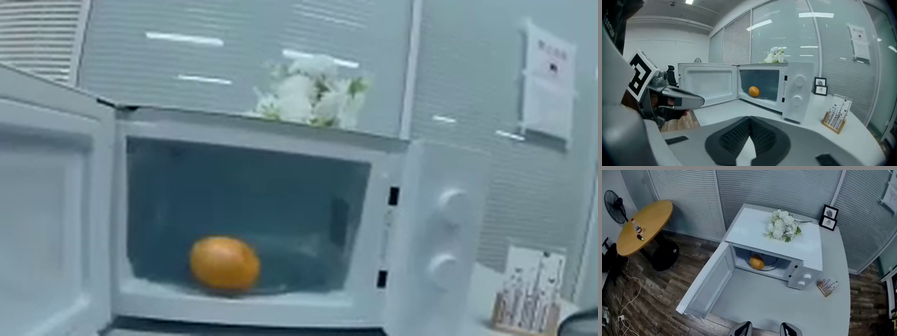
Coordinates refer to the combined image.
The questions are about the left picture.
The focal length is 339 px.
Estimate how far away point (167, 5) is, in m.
0.899
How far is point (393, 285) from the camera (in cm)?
39.9
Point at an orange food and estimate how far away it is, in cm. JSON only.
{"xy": [224, 262], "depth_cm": 37.8}
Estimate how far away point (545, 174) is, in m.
1.316
